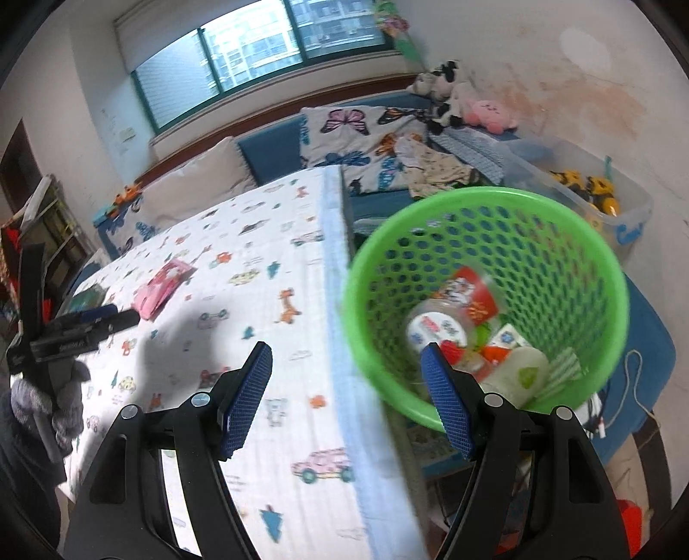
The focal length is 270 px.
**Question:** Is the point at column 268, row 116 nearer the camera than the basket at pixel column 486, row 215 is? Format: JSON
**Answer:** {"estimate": false}

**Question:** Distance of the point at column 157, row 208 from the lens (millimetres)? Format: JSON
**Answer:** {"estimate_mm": 1083}

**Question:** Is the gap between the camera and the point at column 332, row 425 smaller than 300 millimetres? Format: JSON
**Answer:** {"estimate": true}

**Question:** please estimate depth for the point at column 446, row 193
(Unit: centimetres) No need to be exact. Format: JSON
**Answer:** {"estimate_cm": 29}

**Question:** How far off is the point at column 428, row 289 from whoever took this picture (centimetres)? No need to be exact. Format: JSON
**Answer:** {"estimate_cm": 36}

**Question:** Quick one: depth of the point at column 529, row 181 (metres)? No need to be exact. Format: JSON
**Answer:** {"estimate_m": 0.54}

